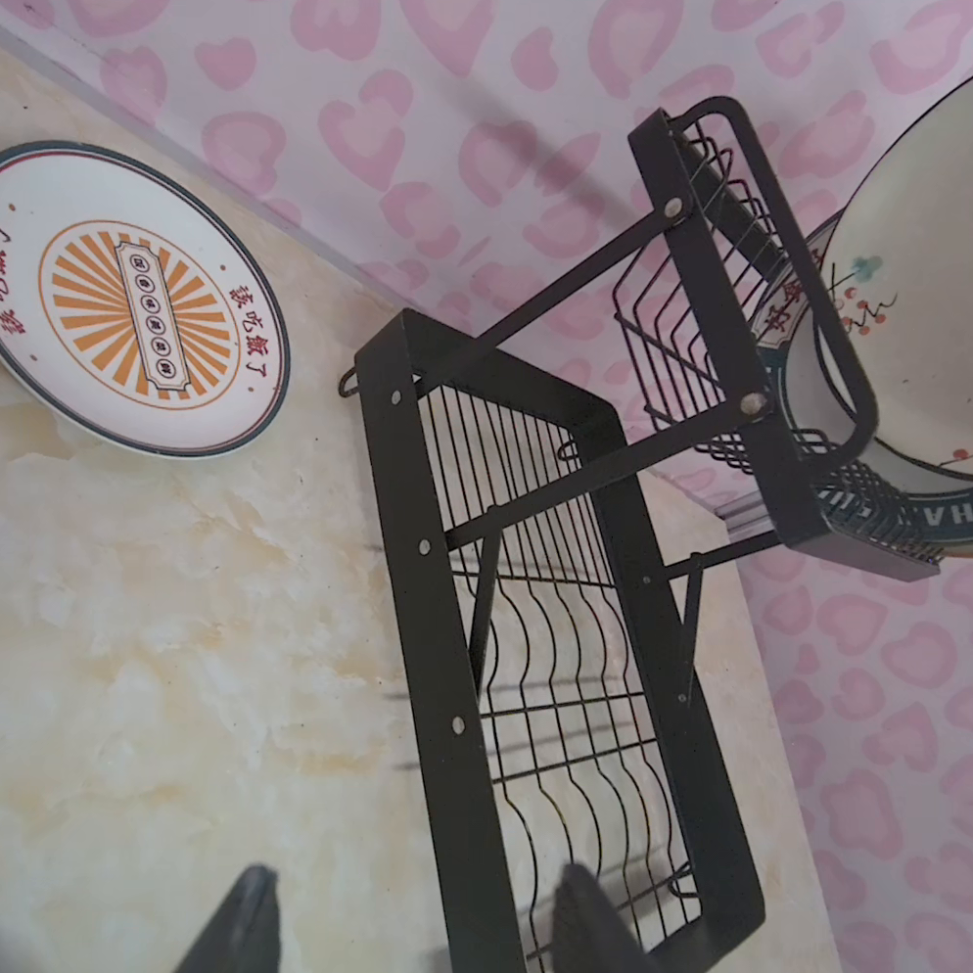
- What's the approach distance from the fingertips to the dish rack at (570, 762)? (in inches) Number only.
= 11.5
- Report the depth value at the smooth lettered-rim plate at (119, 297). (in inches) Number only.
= 14.3
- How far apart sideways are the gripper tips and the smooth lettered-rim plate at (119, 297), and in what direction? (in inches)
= 6.1 to the left
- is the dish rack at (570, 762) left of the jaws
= No.
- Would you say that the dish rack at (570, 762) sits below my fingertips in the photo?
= No.
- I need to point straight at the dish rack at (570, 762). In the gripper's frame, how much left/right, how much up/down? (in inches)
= 4.7 to the right, 10.5 down
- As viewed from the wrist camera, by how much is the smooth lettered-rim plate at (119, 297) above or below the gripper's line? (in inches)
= 1.2 up
